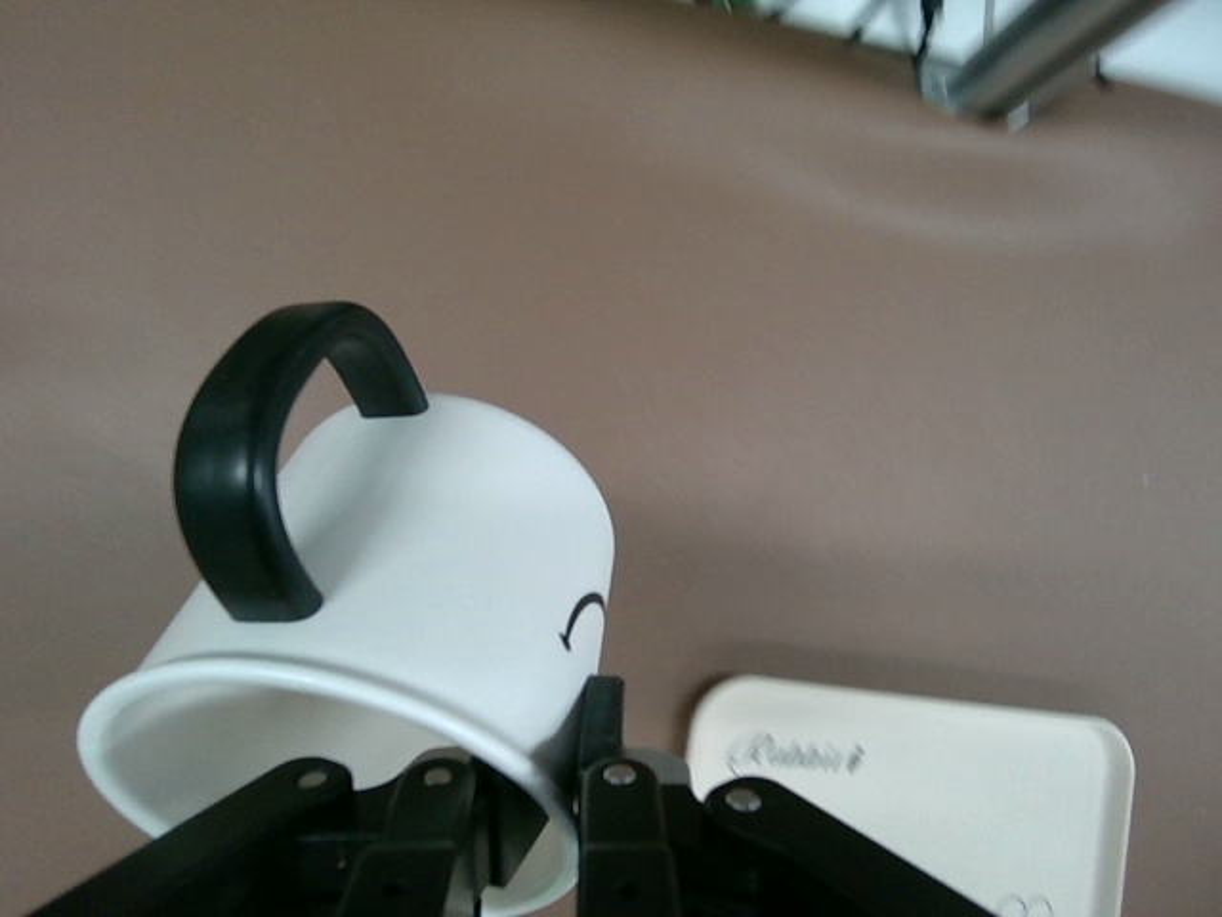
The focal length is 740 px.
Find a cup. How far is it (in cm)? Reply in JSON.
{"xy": [447, 526], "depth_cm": 14.9}
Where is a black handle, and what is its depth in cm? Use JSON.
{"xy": [226, 497], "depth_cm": 11.2}
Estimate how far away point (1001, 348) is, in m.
0.486
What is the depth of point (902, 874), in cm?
9.5
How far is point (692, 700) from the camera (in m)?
0.442
